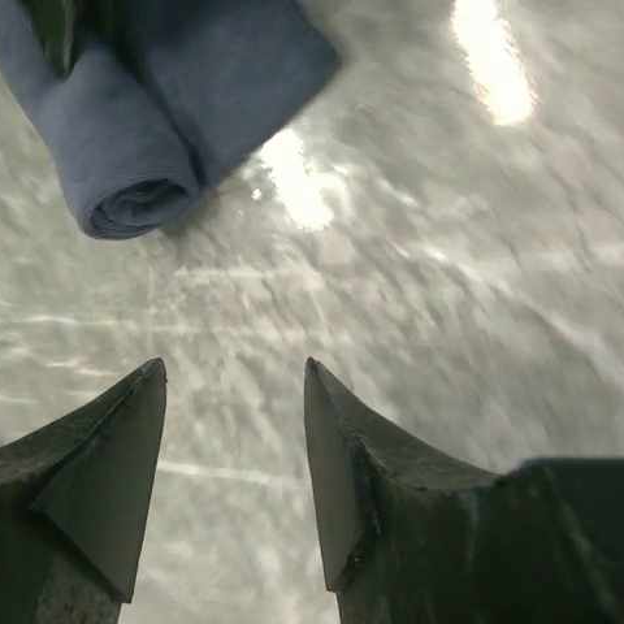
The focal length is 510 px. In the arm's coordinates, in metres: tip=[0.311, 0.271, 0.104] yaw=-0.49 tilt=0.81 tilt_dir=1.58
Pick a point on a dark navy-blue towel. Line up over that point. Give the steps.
Dark navy-blue towel: pixel (143, 137)
Spot straight below the gripper: (331, 318)
Offset right in the image ≈ -0.069 m
Offset up in the image ≈ 0.076 m
Image right, in the arm's axes = (cos(yaw), sin(yaw)) = (cos(-0.49), sin(-0.49)) = (0.882, -0.471)
Image up, in the arm's axes = (-sin(yaw), cos(yaw)) = (0.471, 0.882)
Move = offset right × image right + offset up × image up = -0.069 × (0.882, -0.471) + 0.076 × (0.471, 0.882) = (-0.025, 0.100) m
Target = tip + move = (0.311, 0.271) + (-0.025, 0.100) = (0.286, 0.371) m
Length of the move = √((-0.025)² + 0.100²) = 0.103 m
Lined up already (within 0.02 m)? 0.103 ≥ 0.02, so no
